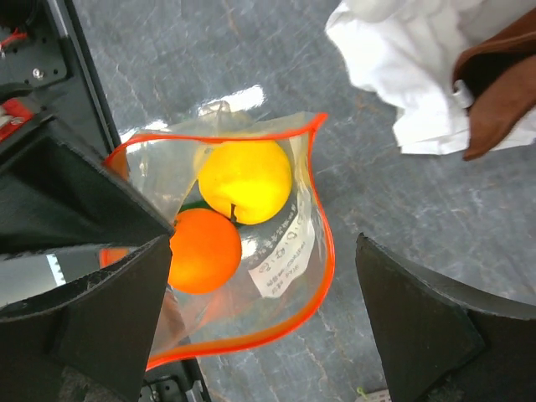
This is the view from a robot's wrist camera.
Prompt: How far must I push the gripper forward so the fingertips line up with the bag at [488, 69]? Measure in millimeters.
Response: Still 216 mm.

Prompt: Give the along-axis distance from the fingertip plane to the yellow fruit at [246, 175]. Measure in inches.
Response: Around 4.1 in to go.

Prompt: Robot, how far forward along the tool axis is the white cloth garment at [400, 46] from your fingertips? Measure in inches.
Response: I'd say 11.1 in.

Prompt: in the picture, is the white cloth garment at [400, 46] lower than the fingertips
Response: No.

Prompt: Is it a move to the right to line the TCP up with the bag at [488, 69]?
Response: Yes

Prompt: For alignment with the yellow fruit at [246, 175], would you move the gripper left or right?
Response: Looks like left.

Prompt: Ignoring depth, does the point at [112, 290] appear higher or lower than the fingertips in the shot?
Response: In the shot, the point at [112, 290] appears lower than the fingertips.

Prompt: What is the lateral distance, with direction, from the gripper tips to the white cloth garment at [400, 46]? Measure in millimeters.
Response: It comes to 153 mm to the right.

